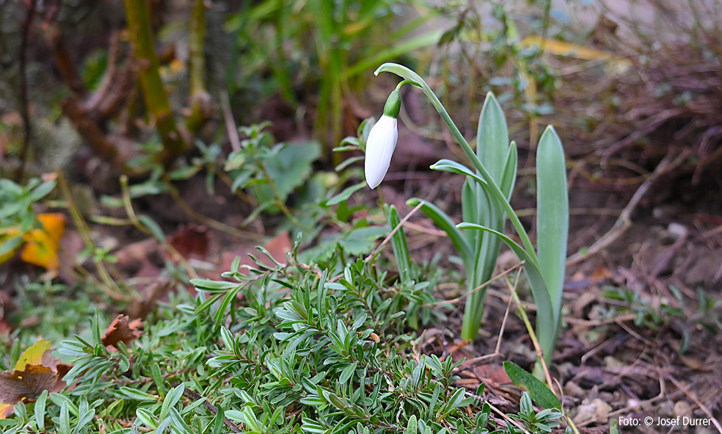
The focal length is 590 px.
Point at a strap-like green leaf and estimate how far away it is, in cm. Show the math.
Position in the image: (552, 216)
Endpoints: (545, 350), (549, 125)
Size in pixels = √((549 - 545)² + (350 - 125)²) = 225 px
Real size ≈ 7.0 cm
Distance from the camera = focal length × real size / size in pixels = 590 × 7.0 / 225 = 18.4 cm
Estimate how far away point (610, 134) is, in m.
0.321
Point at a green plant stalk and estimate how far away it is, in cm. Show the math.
Position in the image: (496, 193)
Endpoints: (399, 65), (553, 347)
Size in pixels = √((553 - 399)² + (347 - 65)²) = 321 px
Real size ≈ 9.7 cm
Distance from the camera = focal length × real size / size in pixels = 590 × 9.7 / 321 = 17.8 cm
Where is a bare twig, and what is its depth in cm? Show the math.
Position in the image: (629, 208)
Endpoints: (568, 266), (687, 150)
Size in pixels = √((687 - 568)² + (266 - 150)²) = 166 px
Real size ≈ 7.8 cm
Distance from the camera = focal length × real size / size in pixels = 590 × 7.8 / 166 = 27.7 cm
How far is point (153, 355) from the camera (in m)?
0.182
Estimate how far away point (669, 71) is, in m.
0.307
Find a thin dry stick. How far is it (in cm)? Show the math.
Position in the image: (89, 244)
Endpoints: (56, 172), (119, 299)
Size in pixels = √((119 - 56)² + (299 - 172)²) = 142 px
Real size ≈ 6.5 cm
Distance from the camera = focal length × real size / size in pixels = 590 × 6.5 / 142 = 27.0 cm
